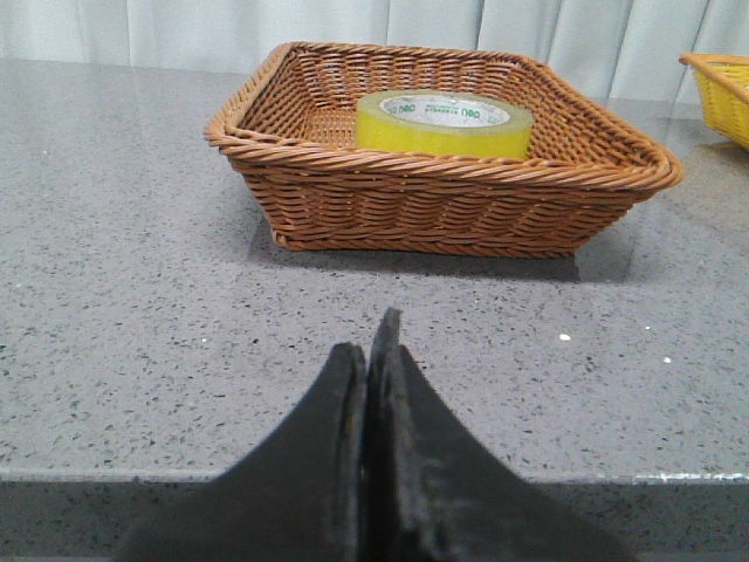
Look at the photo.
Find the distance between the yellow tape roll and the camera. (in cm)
40.3
